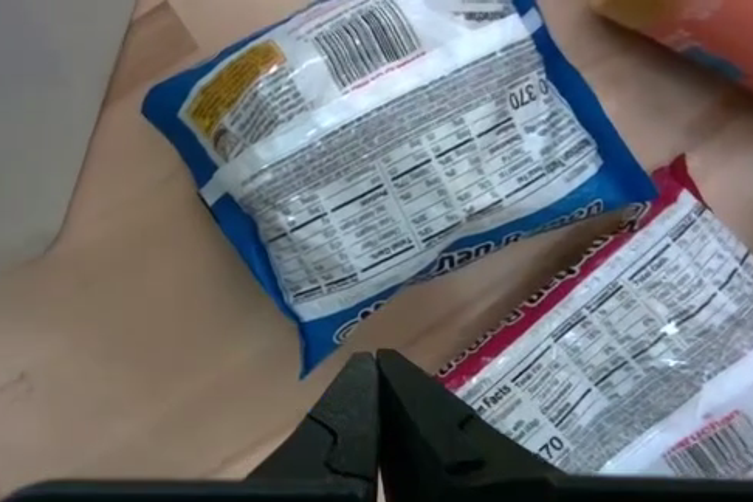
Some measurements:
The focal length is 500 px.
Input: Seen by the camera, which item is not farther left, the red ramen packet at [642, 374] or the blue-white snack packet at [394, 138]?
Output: The red ramen packet
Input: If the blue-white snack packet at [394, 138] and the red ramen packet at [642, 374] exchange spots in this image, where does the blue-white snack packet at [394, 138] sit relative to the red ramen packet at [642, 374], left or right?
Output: Right
